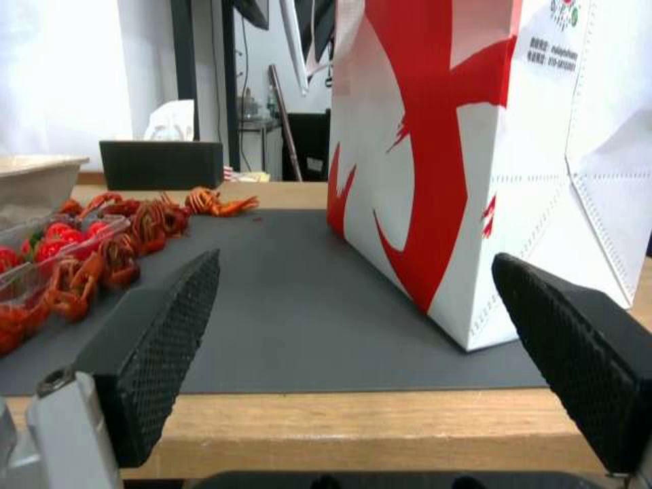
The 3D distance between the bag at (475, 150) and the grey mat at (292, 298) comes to eighteen centimetres.
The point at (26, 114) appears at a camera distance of seventy-six centimetres.
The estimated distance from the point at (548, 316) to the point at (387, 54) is twenty-five centimetres.
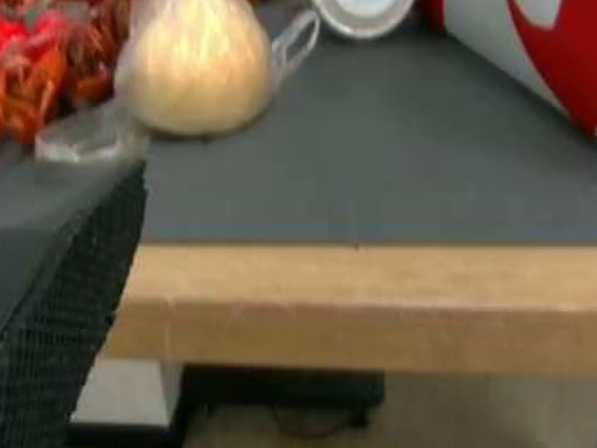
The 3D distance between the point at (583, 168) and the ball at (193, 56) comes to twenty centimetres.
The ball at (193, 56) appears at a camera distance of thirty centimetres.
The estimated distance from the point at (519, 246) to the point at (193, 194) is fourteen centimetres.
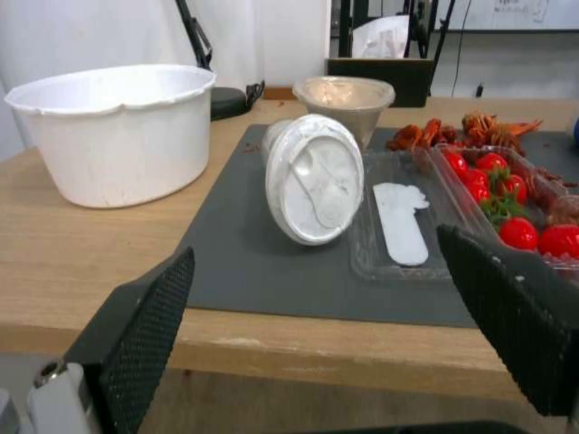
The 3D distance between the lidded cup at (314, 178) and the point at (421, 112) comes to fifty centimetres.
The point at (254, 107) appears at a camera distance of sixty-seven centimetres.
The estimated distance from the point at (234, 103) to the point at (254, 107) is seven centimetres.
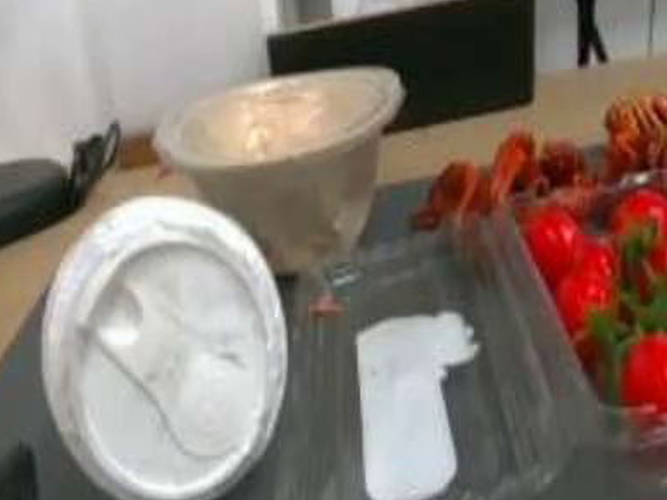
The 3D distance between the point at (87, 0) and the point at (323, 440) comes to fifty-nine centimetres.
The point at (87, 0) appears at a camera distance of eighty-two centimetres.
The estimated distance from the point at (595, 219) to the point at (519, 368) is thirteen centimetres.
